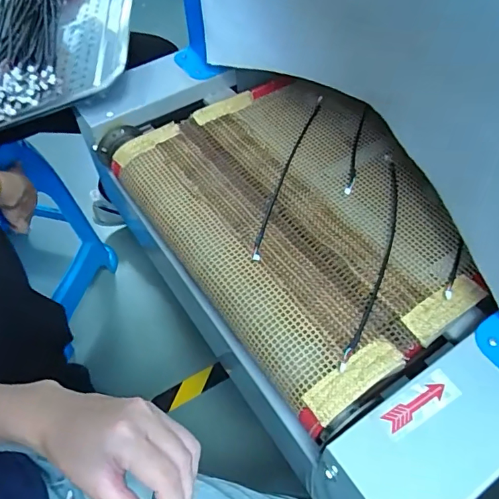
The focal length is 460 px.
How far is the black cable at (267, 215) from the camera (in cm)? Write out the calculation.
Endpoints: (318, 96), (252, 260)
Real size: about 20.3 cm
Size in the image = sqrt((318 - 252)^2 + (260 - 96)^2) = 177 px
Depth = focal length * real size / size in the image = 460 * 20.3 / 177 = 52.8 cm
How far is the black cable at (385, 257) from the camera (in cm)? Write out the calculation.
Endpoints: (392, 159), (343, 372)
Real size: about 21.6 cm
Size in the image = sqrt((392 - 343)^2 + (372 - 159)^2) = 219 px
Depth = focal length * real size / size in the image = 460 * 21.6 / 219 = 45.4 cm
